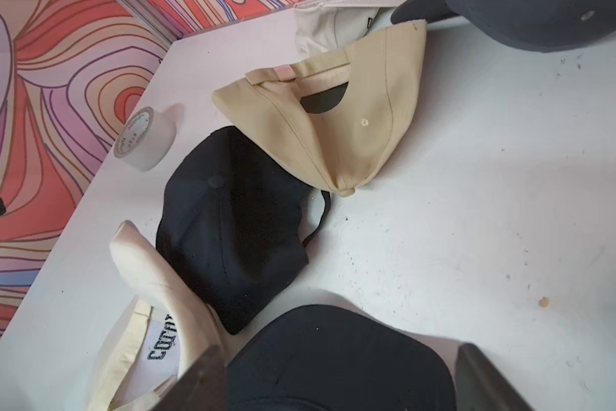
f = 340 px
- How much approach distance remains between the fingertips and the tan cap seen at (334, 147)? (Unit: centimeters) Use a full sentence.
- Projected onto the approach axis, the distance from the fingertips to the tan cap seen at (334, 147) comes to 25.9 centimeters.
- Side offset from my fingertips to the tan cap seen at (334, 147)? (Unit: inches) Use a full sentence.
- The lateral move that lines the hand up with the tan cap seen at (334, 147) is 0.5 inches left.
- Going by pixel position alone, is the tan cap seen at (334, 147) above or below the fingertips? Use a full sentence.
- In the camera image, the tan cap seen at (334, 147) is above the fingertips.
